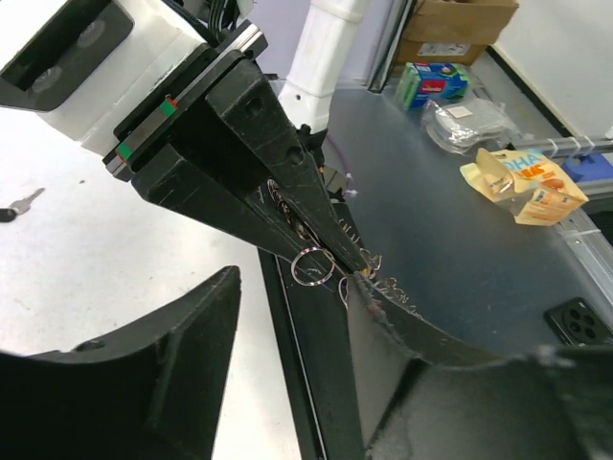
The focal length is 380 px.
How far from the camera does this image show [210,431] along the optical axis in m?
0.11

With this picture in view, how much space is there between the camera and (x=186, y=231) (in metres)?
0.55

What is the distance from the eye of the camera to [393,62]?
780mm

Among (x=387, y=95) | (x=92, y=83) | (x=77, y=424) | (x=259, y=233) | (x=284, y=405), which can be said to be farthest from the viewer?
(x=387, y=95)

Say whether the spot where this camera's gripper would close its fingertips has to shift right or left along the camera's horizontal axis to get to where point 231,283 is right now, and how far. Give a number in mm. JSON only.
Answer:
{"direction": "left", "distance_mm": 20}

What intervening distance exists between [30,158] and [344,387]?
0.58 m

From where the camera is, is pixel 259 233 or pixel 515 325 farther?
pixel 515 325

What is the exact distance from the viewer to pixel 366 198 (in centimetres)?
63.7

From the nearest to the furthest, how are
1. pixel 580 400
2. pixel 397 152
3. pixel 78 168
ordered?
pixel 580 400
pixel 78 168
pixel 397 152

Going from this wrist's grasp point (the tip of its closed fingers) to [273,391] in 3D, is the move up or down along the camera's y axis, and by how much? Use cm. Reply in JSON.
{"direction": "down", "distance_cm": 16.9}

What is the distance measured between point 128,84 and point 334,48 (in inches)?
13.65

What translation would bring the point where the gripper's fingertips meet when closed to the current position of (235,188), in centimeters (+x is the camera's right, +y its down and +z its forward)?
(-2.5, -3.7, 1.5)

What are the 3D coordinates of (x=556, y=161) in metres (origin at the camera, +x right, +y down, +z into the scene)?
(0.524, -0.151, 0.773)

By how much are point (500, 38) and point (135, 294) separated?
302.1 centimetres

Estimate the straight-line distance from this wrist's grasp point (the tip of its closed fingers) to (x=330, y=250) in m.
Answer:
0.04

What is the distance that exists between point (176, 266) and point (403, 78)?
59.4cm

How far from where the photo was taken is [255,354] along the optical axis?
0.47 m

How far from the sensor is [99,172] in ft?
1.91

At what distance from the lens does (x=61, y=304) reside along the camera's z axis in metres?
0.46

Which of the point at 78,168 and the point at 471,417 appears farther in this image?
the point at 78,168

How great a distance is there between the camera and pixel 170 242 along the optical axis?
534 millimetres

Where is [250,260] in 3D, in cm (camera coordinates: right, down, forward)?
(-7.7, 3.7, 53.8)

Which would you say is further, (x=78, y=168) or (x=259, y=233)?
(x=78, y=168)

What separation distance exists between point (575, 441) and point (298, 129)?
47.6cm

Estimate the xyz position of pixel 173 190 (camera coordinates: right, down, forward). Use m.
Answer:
(-0.048, -0.016, 0.139)

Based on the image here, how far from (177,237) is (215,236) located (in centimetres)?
5.3

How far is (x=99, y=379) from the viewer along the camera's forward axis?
5.0 centimetres
